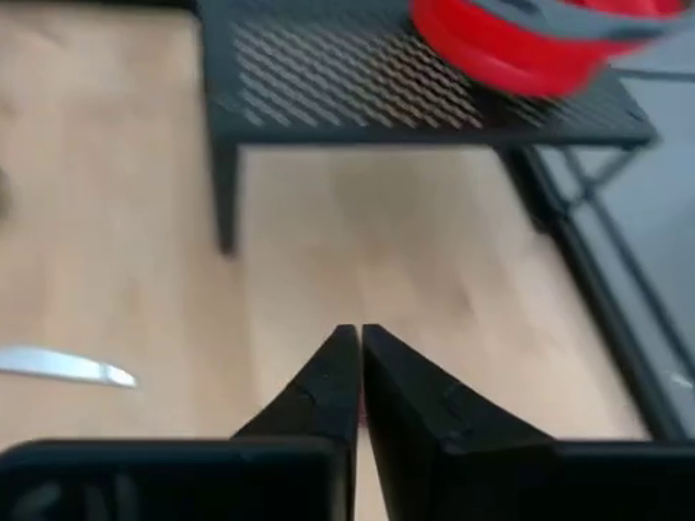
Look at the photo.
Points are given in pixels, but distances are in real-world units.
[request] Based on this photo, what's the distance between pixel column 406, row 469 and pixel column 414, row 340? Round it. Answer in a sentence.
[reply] The real-world distance between pixel column 406, row 469 and pixel column 414, row 340 is approximately 31 cm.
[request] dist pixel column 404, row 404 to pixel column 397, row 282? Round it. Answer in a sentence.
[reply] Going straight from pixel column 404, row 404 to pixel column 397, row 282 covers 33 cm.
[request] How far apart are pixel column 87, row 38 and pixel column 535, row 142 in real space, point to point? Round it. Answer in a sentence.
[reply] The distance separating pixel column 87, row 38 and pixel column 535, row 142 is roughly 43 cm.
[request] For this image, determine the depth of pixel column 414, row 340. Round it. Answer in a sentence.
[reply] The range from the camera to pixel column 414, row 340 is 38 cm.
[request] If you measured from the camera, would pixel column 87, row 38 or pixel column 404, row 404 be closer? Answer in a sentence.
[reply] Comparing pixel column 87, row 38 and pixel column 404, row 404, the smaller distance from the camera belongs to pixel column 404, row 404.
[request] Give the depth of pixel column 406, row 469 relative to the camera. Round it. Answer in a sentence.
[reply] Relative to the camera, pixel column 406, row 469 sits at a depth of 7 cm.
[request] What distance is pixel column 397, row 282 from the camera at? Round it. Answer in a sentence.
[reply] From the viewpoint of this photo, pixel column 397, row 282 is 40 cm away.
